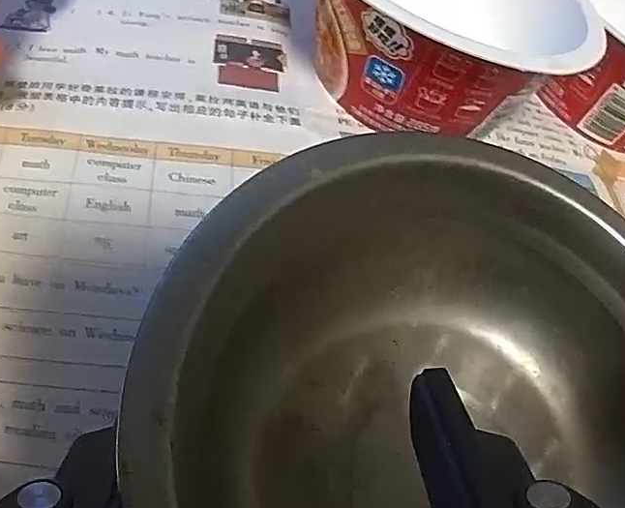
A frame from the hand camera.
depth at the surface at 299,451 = 127 mm.
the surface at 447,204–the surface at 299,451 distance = 67 mm.
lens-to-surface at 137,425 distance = 86 mm.
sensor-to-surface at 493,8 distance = 211 mm.
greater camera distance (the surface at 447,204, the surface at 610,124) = The surface at 610,124.
